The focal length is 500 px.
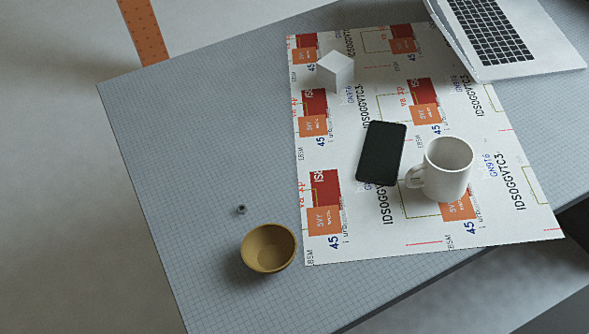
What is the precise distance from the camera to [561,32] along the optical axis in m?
1.089

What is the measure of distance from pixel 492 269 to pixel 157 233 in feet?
3.583

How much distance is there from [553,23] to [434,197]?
1.917 ft

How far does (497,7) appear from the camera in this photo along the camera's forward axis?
1.166 meters

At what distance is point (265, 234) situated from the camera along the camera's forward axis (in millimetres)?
816

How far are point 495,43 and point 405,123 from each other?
0.315 metres

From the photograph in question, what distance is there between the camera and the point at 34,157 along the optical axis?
2.016 metres

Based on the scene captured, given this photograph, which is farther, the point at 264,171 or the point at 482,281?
the point at 482,281

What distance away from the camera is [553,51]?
1048mm

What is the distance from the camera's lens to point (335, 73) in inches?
39.29

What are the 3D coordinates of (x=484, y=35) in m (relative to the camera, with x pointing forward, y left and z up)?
(1.104, -0.429, 0.297)

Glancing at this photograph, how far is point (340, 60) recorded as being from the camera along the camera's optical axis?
102.2 cm

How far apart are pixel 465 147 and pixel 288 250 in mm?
338

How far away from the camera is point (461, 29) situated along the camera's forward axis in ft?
3.693

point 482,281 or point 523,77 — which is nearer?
point 523,77

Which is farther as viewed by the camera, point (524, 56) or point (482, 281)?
point (482, 281)

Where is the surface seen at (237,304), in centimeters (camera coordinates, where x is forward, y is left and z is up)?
(76.2, 8.4, -20.7)

